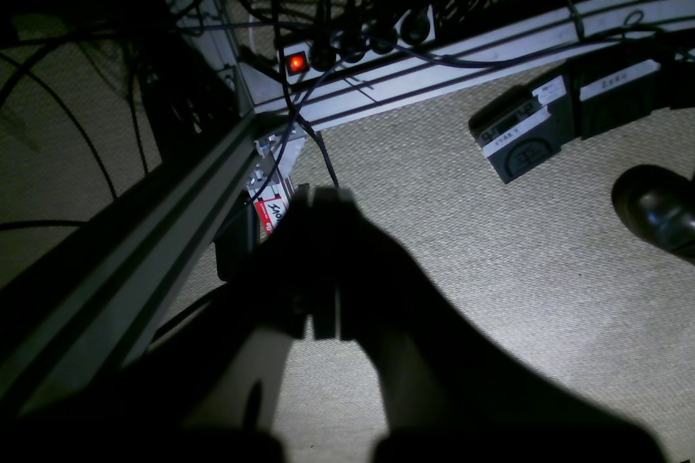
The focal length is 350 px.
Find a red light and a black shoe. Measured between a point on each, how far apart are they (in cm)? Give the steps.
Red light: at (297, 63), depth: about 46.1 cm
Black shoe: at (661, 214), depth: about 55.2 cm
Gap across the image: about 59.7 cm
Depth gap = 55.2 - 46.1 = 9.1 cm
Distance = sqrt(gap across the image^2 + depth gap^2) = sqrt(59.7^2 + 9.1^2) = 60.4 cm
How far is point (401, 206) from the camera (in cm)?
62.8
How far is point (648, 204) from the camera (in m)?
0.56
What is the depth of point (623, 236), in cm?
65.4
